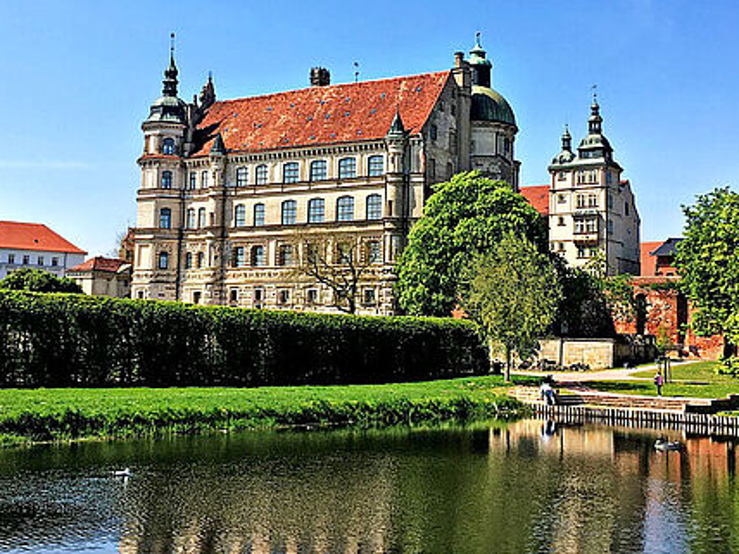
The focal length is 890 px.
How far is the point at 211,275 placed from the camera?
75535 mm

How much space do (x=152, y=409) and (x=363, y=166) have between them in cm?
4638

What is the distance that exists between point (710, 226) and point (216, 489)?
1650 inches

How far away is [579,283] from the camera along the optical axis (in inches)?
2477

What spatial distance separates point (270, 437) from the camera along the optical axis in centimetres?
2671

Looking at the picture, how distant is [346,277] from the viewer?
69.4 m

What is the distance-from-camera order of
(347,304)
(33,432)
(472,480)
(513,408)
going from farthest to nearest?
1. (347,304)
2. (513,408)
3. (33,432)
4. (472,480)

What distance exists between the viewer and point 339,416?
32.1 m

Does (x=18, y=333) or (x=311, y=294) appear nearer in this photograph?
(x=18, y=333)

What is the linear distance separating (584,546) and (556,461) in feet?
31.6

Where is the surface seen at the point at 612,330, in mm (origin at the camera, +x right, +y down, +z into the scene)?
(19208, 4237, 70724)

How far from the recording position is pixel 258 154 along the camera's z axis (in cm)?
7541

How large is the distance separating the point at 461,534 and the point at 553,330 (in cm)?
5165

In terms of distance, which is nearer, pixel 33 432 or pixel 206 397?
pixel 33 432

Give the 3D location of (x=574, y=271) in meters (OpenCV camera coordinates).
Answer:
(15.27, -0.39, 66.73)

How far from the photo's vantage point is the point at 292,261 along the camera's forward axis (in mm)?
72974

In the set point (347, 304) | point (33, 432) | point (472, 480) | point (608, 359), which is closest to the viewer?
point (472, 480)

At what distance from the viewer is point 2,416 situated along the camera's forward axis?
23175 millimetres

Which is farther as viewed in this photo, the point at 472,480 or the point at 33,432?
the point at 33,432

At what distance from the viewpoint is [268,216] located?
74717 millimetres

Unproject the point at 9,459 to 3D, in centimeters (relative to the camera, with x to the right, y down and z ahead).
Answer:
(-821, 417, 2035)

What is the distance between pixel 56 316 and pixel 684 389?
27.9 m

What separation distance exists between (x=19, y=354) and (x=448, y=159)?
1851 inches
